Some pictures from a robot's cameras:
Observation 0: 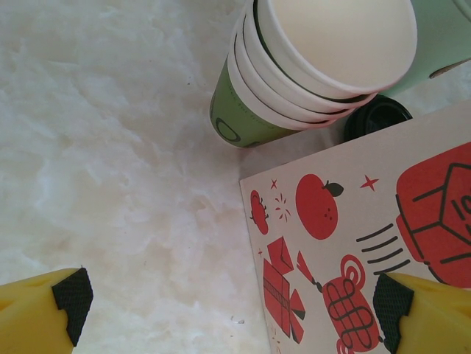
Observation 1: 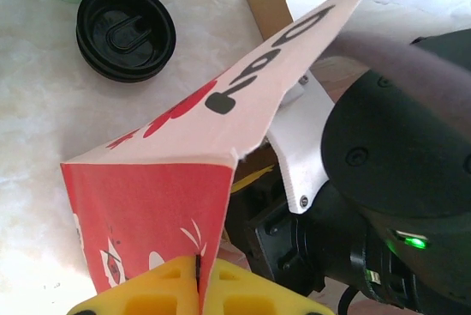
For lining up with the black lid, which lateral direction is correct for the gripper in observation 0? right
